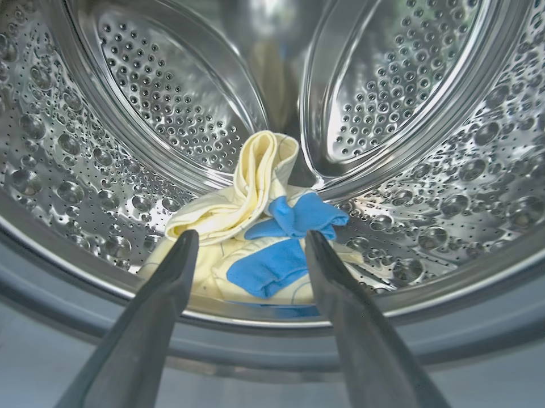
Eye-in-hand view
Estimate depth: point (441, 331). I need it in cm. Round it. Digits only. 13
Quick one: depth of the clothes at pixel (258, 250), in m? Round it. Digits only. 0.23
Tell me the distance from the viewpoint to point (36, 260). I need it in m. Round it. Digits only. 0.13
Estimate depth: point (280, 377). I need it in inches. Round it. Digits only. 5
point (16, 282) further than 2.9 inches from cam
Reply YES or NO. YES
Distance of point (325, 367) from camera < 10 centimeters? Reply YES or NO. NO
